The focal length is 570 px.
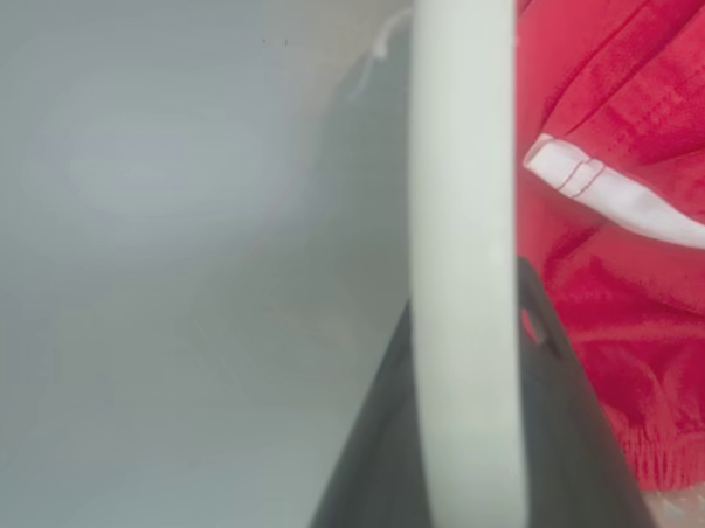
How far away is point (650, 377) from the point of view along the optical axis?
161mm

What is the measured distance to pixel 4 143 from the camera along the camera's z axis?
1.016 feet

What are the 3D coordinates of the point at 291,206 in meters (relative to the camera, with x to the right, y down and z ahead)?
(-0.031, -0.031, 0.318)

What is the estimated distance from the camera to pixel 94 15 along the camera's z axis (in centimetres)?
29.8

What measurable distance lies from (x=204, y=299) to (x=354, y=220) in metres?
0.09

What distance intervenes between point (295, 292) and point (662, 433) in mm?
211

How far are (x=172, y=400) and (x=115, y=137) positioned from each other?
14.0 centimetres

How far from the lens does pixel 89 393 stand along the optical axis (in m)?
0.34

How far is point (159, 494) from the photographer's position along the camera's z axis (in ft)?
0.98

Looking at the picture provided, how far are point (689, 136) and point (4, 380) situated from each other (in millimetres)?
341

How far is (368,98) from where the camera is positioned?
1.007 feet

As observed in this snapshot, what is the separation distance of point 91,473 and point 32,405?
1.98 inches

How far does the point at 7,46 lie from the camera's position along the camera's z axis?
301mm

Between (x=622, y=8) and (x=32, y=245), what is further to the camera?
(x=32, y=245)

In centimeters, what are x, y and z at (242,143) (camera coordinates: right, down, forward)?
(-5.5, -6.2, 31.1)

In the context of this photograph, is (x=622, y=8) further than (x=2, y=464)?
No

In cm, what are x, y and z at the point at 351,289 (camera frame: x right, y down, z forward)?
(0.0, 1.4, 32.8)

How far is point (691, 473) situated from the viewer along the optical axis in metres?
0.16

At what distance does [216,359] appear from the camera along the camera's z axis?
0.33m

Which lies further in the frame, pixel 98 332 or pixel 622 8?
pixel 98 332

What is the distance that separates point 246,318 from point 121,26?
0.16 metres
